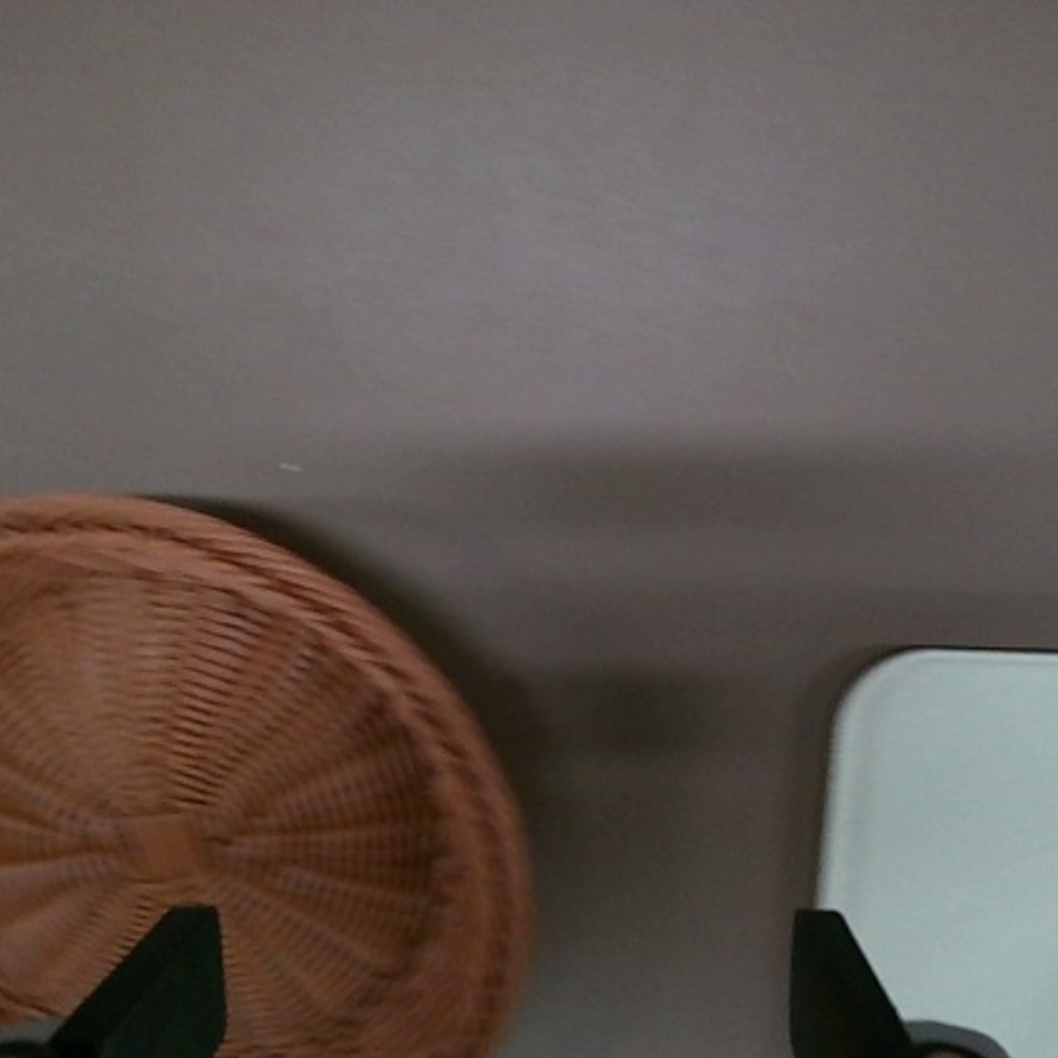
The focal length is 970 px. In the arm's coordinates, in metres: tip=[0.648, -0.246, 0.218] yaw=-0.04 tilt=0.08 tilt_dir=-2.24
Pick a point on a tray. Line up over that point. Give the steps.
Tray: pixel (1026, 822)
Where the gripper would land: (579, 616)
Error right in the image ≈ 0.178 m
Error up in the image ≈ -0.085 m
Image right, in the arm's axes = (cos(yaw), sin(yaw)) = (cos(-0.04), sin(-0.04)) = (0.999, -0.040)
Image up, in the arm's axes = (-sin(yaw), cos(yaw)) = (0.040, 0.999)
Move = error right * image right + error up * image up = 0.178 * (0.999, -0.040) + (-0.085) * (0.040, 0.999) = (0.174, -0.092) m
New position = tip + move = (0.648, -0.246) + (0.174, -0.092) = (0.822, -0.338) m
Length of the move = sqrt(0.174^2 + (-0.092)^2) = 0.197 m
Lined up to begin with (within 0.02 m)? 0.197 >= 0.02, so no
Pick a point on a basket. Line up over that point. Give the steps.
Basket: pixel (133, 797)
Where the gripper would land: (579, 616)
Error right in the image ≈ -0.179 m
Error up in the image ≈ -0.072 m
Image right, in the arm's axes = (cos(yaw), sin(yaw)) = (cos(-0.04), sin(-0.04)) = (0.999, -0.040)
Image up, in the arm's axes = (-sin(yaw), cos(yaw)) = (0.040, 0.999)
Move = error right * image right + error up * image up = -0.179 * (0.999, -0.040) + (-0.072) * (0.040, 0.999) = (-0.182, -0.065) m
New position = tip + move = (0.648, -0.246) + (-0.182, -0.065) = (0.466, -0.311) m
Length of the move = sqrt((-0.182)^2 + (-0.065)^2) = 0.193 m
Lined up to begin with (within 0.02 m)? 0.193 >= 0.02, so no
